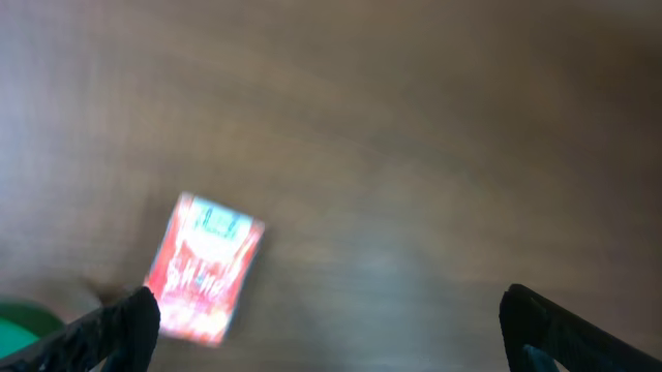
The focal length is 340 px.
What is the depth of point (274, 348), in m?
0.240
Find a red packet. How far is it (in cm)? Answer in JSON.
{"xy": [205, 254], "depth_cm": 19.8}
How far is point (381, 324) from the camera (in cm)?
27.9
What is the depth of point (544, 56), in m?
0.414
